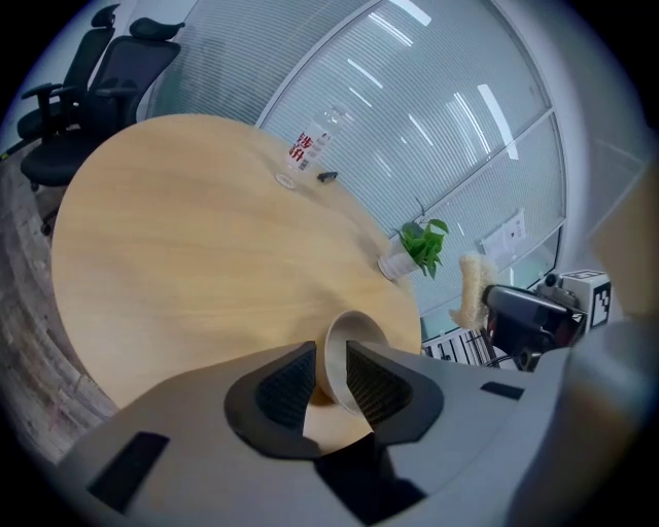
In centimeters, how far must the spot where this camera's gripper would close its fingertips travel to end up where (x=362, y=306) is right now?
19.2

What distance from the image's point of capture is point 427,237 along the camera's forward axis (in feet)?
1.19

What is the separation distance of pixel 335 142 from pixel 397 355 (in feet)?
3.08

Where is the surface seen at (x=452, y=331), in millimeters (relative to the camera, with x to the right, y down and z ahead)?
(1338, 745, 1354)

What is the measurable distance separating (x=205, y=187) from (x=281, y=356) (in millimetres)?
262

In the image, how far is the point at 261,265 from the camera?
7.68 inches

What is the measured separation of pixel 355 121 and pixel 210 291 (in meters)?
0.94

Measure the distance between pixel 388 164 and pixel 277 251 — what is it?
81.5 cm

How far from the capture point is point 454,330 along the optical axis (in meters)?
1.34

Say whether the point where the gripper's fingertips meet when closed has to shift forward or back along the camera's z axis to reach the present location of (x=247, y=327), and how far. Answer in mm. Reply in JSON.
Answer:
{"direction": "forward", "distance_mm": 33}

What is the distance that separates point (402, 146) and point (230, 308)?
96.4 cm

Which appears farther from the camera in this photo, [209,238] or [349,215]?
[349,215]

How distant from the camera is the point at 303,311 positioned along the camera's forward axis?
0.20 metres

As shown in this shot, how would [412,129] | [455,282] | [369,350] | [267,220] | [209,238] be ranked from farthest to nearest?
[455,282], [412,129], [267,220], [209,238], [369,350]

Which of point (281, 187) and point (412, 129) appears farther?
point (412, 129)

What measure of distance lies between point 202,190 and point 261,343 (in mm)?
229

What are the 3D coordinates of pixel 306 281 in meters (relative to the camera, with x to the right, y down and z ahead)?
(-0.035, 0.027, 0.232)

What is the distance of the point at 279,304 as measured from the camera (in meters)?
0.18

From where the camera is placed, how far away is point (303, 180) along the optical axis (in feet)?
1.49

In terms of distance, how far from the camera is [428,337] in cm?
154.2

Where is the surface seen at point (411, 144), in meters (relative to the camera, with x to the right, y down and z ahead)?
(0.427, -0.623, 0.639)

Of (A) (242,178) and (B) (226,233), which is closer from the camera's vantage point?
(B) (226,233)

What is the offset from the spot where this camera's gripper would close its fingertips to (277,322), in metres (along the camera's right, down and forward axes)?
(-0.068, 0.015, 0.058)

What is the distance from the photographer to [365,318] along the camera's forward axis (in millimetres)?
174

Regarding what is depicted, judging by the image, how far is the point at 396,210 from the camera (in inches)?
33.49

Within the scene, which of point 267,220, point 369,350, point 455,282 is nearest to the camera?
point 369,350

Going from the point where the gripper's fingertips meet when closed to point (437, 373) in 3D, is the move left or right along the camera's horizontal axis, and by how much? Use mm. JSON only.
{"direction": "right", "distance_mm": 38}
